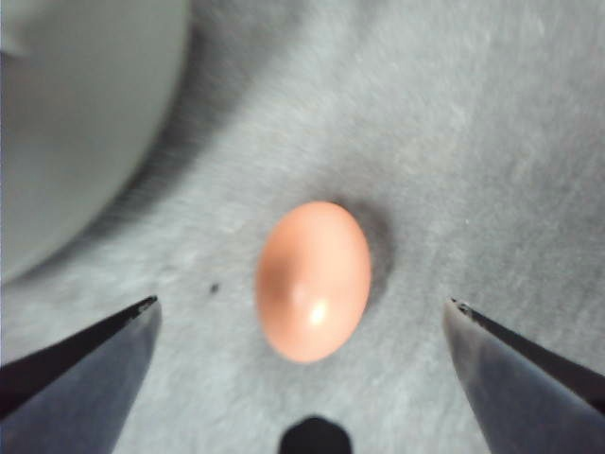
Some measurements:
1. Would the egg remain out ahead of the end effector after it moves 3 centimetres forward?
no
